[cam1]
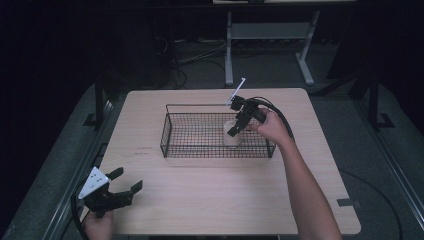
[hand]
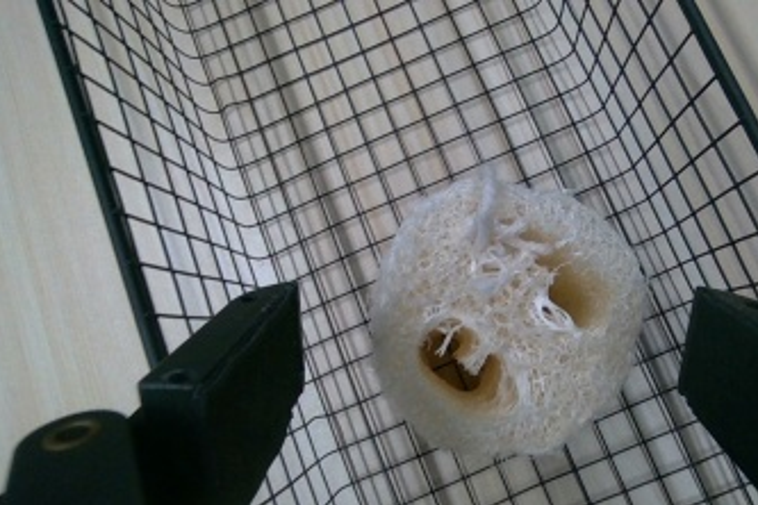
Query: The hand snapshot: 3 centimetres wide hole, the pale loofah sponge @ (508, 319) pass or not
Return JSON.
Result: {"estimate": false}
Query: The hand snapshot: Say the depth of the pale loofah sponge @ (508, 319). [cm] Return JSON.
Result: {"estimate_cm": 10.6}
